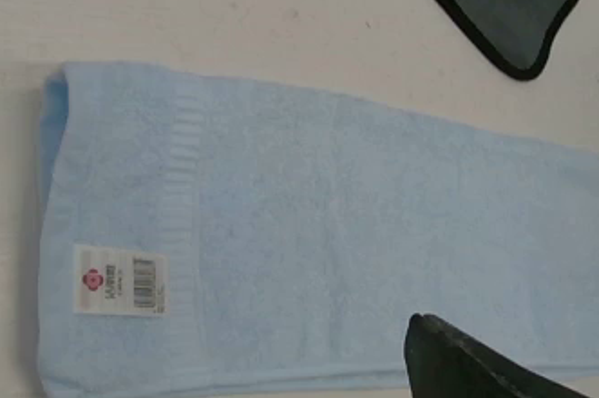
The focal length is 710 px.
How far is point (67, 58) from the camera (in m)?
0.339
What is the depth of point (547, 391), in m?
0.100
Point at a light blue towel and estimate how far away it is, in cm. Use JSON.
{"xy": [310, 216], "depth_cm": 39.3}
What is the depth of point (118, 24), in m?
0.359
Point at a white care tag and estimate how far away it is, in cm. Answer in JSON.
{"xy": [116, 283], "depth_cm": 32.5}
